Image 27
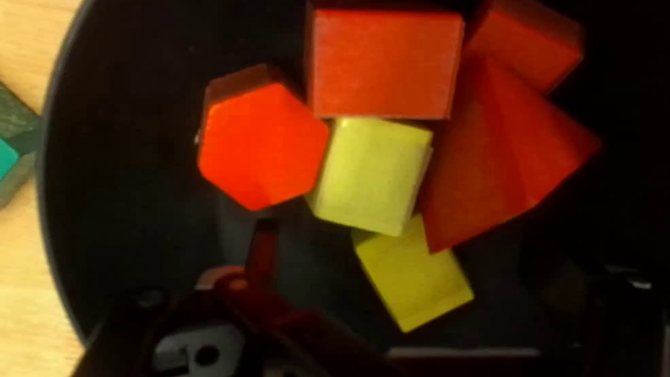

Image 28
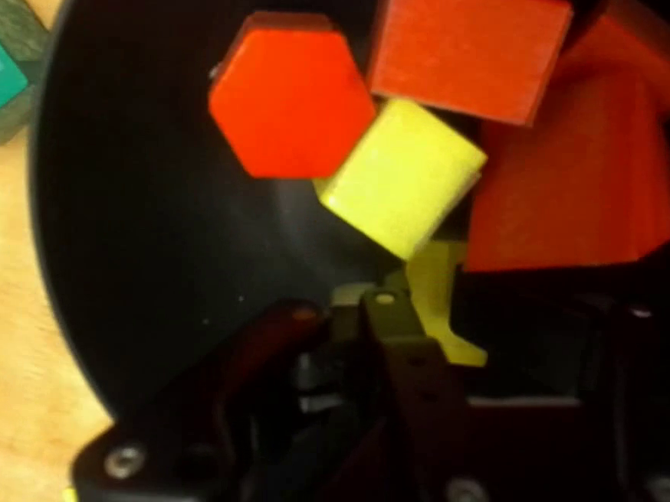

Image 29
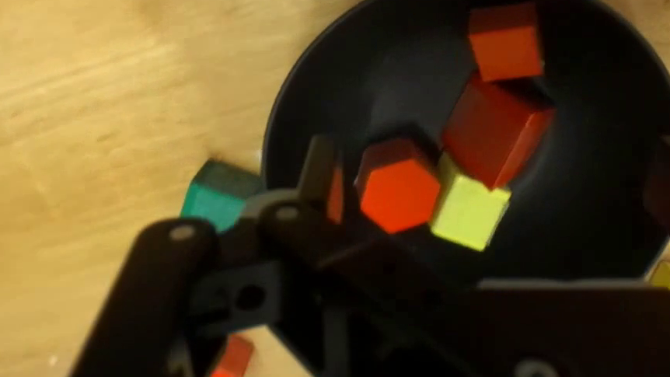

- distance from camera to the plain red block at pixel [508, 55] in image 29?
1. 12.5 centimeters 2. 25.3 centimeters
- 2
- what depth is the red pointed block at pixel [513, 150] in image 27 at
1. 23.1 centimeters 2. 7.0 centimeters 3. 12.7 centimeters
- 3
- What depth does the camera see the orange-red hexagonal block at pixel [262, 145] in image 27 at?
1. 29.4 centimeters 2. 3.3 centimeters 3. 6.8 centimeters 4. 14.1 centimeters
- 4
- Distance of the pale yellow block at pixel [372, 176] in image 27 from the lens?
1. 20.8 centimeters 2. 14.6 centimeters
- 2
